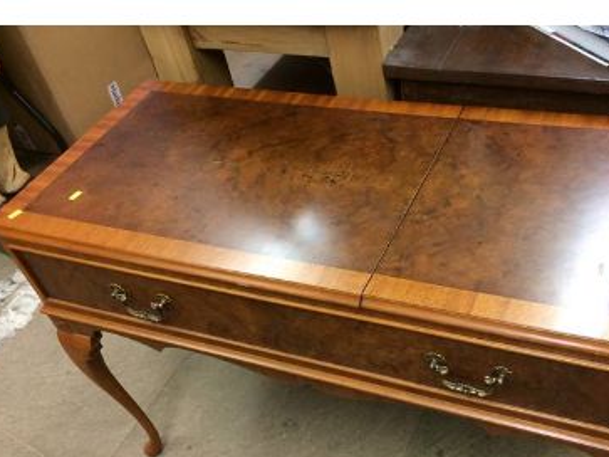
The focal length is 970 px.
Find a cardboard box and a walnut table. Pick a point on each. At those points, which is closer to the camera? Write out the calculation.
Cardboard box: at (69, 73), depth ≈ 235.2 cm
Walnut table: at (401, 261), depth ≈ 129.3 cm
Comparison: 129.3 < 235.2
Answer: walnut table
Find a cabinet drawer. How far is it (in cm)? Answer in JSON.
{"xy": [369, 345], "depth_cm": 132.7}
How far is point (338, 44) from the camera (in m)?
1.641
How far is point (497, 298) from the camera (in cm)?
123.1
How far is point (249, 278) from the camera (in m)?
1.323
